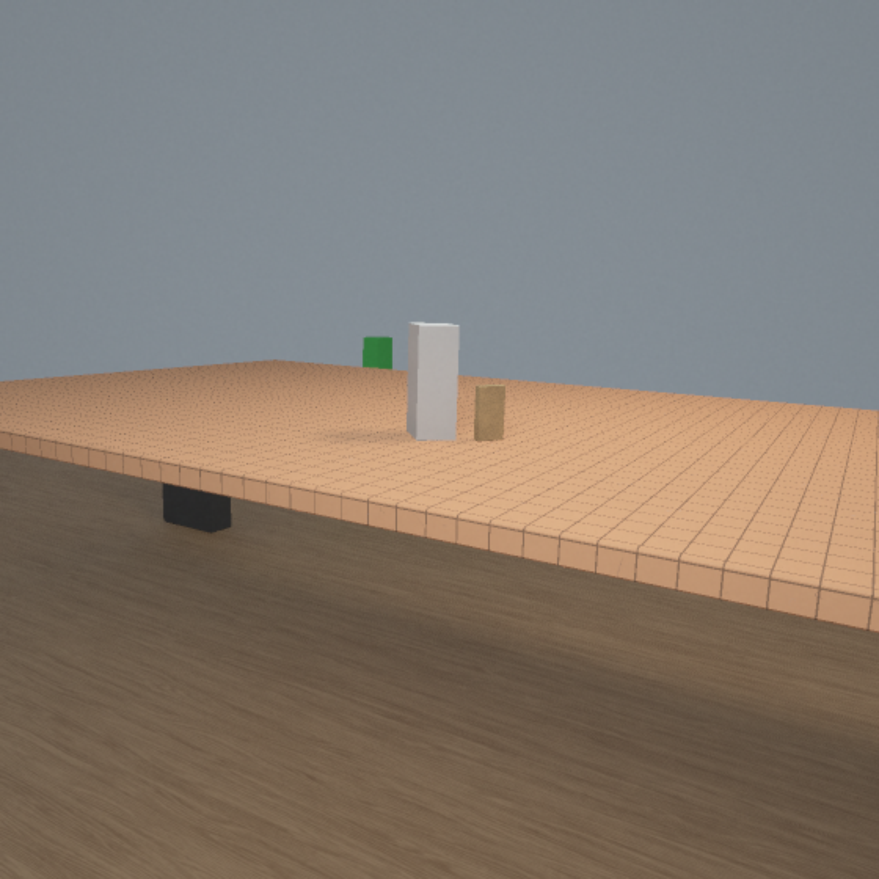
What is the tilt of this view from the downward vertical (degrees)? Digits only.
79
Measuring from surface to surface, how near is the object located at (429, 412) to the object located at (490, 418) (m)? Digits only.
0.027
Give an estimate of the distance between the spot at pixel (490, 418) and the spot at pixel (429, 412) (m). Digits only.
0.089
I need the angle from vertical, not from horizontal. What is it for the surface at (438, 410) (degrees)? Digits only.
0
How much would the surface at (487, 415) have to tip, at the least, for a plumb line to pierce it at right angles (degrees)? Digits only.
90
